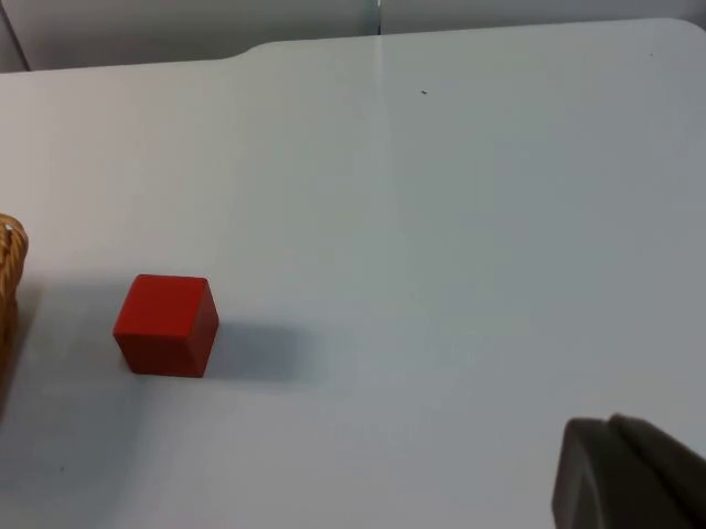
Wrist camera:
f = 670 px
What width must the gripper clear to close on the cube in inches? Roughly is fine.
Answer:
3 inches.
